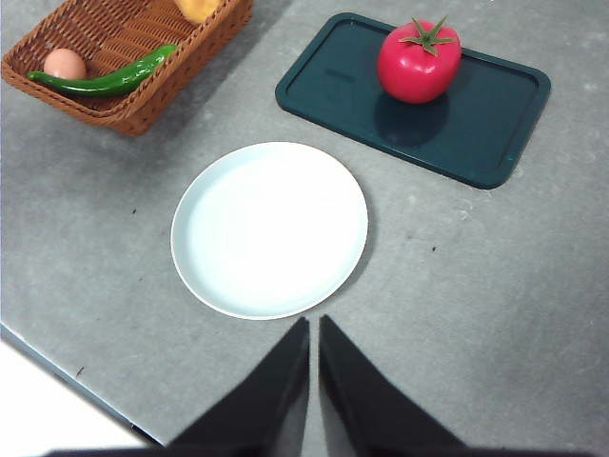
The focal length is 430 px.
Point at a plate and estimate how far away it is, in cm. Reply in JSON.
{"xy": [269, 228], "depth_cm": 41.4}
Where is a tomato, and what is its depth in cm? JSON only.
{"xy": [420, 56], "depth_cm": 41.2}
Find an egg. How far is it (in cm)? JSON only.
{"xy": [64, 64], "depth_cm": 48.6}
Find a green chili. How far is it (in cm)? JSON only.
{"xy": [121, 81], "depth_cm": 48.1}
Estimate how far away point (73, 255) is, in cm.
42.7
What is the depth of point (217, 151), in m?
0.468
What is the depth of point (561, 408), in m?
0.324
